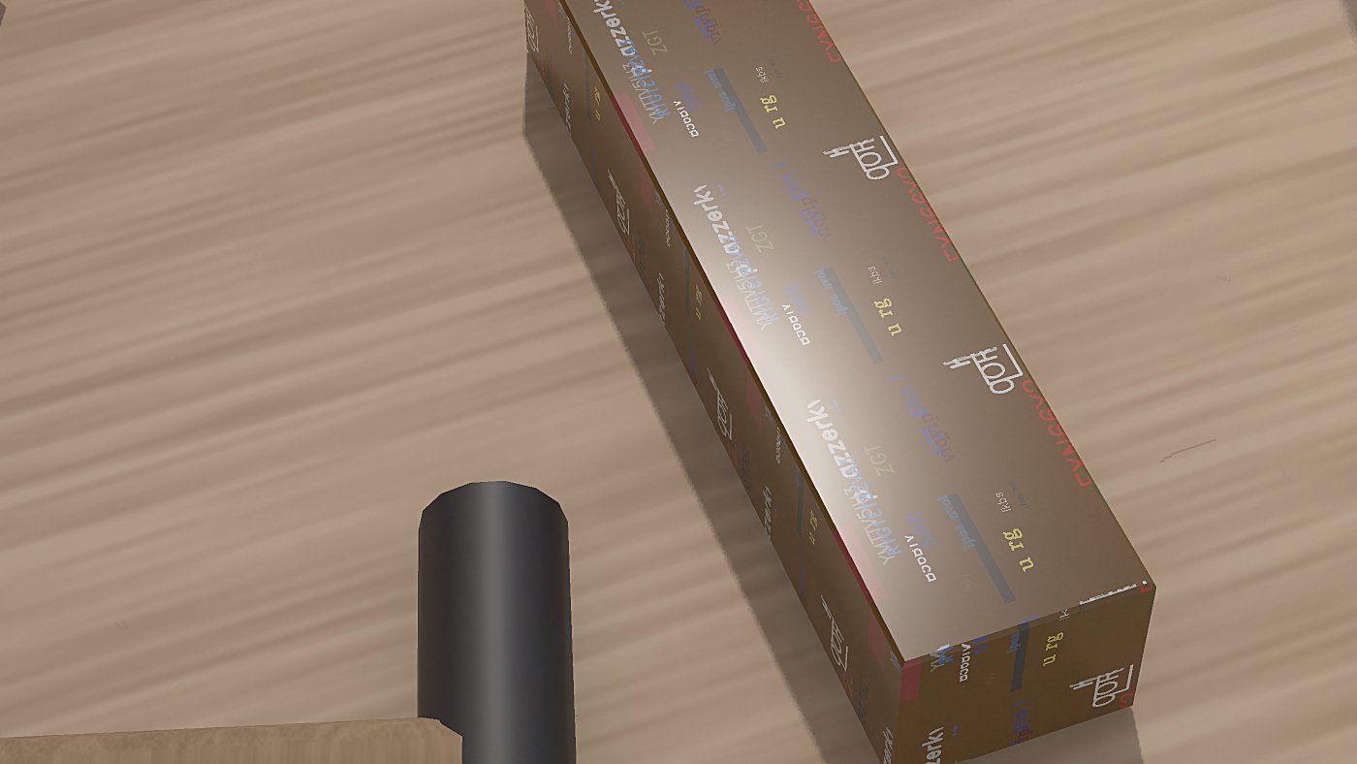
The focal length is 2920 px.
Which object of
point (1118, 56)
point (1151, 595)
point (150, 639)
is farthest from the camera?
point (1118, 56)

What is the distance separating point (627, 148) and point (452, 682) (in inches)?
4.75

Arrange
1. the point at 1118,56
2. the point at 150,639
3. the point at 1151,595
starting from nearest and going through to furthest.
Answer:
the point at 1151,595
the point at 150,639
the point at 1118,56

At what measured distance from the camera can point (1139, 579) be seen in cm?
48.8

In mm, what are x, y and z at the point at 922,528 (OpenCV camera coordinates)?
(41, 25, 495)

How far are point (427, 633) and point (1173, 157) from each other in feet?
0.647

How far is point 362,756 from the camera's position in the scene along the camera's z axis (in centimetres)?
48.1

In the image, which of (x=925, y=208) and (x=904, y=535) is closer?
(x=904, y=535)

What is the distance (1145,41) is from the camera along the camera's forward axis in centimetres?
62.4

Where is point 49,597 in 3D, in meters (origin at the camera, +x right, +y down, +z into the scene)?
(-0.115, 0.039, 0.533)

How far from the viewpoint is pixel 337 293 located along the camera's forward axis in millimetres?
580

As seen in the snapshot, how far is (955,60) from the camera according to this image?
62.0cm

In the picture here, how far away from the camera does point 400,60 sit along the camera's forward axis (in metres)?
0.622

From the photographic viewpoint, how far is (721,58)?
1.863 feet

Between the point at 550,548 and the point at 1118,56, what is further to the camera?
the point at 1118,56

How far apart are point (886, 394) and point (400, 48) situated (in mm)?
164

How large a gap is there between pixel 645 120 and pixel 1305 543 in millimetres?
147

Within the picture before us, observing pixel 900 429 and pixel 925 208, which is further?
pixel 925 208

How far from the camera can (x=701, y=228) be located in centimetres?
53.9

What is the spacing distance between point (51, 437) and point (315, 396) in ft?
0.166

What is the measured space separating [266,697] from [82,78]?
16.6cm

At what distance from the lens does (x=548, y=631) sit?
500 millimetres

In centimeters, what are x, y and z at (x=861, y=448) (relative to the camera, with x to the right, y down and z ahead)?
(3.2, 1.2, 50.6)
